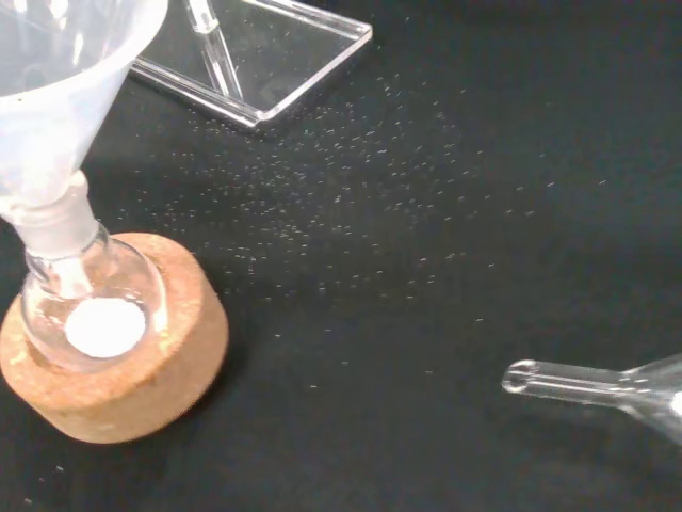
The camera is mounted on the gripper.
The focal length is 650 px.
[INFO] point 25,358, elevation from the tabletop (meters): 0.029
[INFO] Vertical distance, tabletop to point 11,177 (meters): 0.114
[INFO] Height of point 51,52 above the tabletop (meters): 0.118
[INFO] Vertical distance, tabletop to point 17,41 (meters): 0.122
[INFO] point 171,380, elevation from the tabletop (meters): 0.020
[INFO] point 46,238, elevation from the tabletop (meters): 0.079
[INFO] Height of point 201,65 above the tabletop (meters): 0.000
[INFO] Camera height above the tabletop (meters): 0.212
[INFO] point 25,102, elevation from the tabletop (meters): 0.142
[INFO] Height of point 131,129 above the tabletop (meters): 0.000
